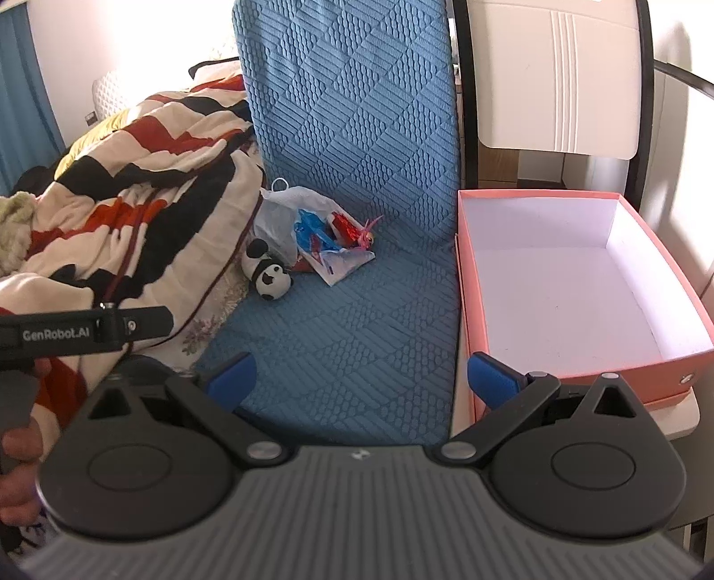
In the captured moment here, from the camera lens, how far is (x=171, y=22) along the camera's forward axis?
1096 millimetres

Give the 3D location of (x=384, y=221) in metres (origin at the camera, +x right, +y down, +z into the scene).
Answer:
(0.041, -0.097, 0.594)

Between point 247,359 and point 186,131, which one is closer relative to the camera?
point 247,359

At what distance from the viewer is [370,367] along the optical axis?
40.0 cm

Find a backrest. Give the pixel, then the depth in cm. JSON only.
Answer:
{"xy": [348, 98], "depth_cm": 48.4}

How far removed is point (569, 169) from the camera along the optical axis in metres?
1.145

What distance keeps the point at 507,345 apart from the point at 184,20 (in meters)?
1.832

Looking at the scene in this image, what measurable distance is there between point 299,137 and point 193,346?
389mm

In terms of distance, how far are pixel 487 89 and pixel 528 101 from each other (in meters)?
0.068

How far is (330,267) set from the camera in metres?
0.532

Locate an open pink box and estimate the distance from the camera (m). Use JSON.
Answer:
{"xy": [580, 286], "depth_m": 0.445}

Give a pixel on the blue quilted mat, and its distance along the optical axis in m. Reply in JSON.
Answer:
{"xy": [348, 321], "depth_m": 0.471}

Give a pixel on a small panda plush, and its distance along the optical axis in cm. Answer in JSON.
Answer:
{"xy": [267, 273], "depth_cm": 50.9}

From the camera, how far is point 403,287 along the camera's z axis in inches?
20.14

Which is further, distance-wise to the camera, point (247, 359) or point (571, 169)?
point (571, 169)

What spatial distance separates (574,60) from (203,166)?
2.226 ft

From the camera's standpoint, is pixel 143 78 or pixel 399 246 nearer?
pixel 399 246

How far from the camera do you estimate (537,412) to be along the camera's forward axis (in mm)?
68

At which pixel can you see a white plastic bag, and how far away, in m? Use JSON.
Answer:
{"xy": [286, 214], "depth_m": 0.589}

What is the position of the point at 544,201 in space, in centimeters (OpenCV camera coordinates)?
(29.7, -12.0, 47.7)

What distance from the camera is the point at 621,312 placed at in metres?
0.387

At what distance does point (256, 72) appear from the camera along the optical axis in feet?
1.574
